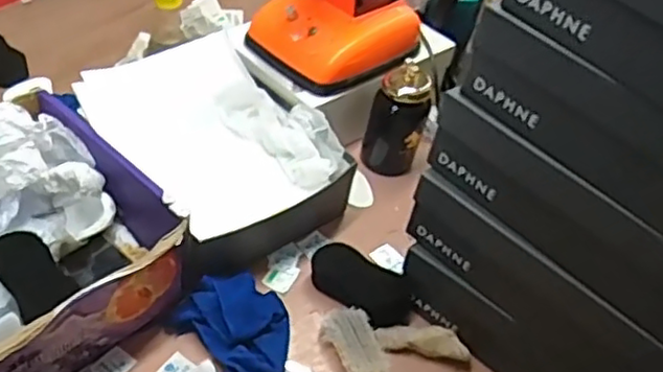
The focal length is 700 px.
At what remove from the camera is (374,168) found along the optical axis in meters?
1.065

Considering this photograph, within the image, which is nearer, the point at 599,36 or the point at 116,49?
the point at 599,36

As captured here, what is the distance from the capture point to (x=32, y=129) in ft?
2.448

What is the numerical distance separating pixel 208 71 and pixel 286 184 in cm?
20.4

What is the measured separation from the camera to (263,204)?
924 millimetres

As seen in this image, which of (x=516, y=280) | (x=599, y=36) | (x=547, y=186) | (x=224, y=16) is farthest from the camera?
(x=224, y=16)

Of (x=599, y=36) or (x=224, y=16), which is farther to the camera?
(x=224, y=16)

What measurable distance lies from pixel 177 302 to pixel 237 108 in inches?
11.93

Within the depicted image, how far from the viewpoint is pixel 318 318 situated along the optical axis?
85.2cm

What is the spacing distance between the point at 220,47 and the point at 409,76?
269mm

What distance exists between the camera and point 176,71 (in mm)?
981

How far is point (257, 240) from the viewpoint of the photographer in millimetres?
913

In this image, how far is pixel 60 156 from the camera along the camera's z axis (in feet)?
2.724

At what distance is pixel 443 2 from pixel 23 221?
69.8cm

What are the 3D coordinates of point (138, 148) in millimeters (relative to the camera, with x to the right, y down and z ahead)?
(-261, -51, 925)

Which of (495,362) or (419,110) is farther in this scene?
(419,110)

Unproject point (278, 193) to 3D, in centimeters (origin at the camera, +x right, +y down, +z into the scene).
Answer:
(-7.2, 1.1, 93.3)

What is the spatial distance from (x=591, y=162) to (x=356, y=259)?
0.329m

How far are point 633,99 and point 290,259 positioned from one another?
45.0 centimetres

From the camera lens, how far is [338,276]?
2.923ft

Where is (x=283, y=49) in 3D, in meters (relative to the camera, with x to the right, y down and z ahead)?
(-0.070, -0.190, 0.997)

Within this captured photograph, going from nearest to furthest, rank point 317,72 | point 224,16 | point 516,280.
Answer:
point 516,280 < point 317,72 < point 224,16

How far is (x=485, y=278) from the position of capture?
0.791 m
